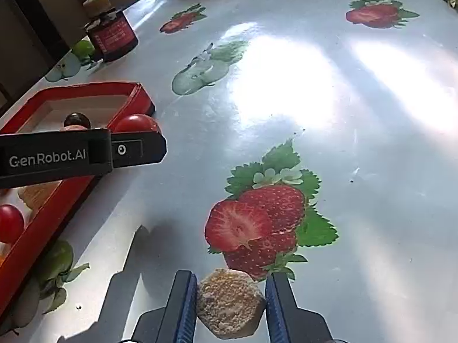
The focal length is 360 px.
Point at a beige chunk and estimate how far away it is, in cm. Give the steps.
Location: (229, 311)
Edges: (230, 269), (230, 339)
Size in pixels = 339 - 269 = 70 px
Physical size ≈ 2.4 cm
Depth = focal length × physical size / size in pixels = 360 × 2.4 / 70 = 12.3 cm
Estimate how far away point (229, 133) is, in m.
0.258
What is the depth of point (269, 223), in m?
0.197
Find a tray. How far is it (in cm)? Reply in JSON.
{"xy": [56, 208], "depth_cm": 24.0}
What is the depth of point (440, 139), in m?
0.190
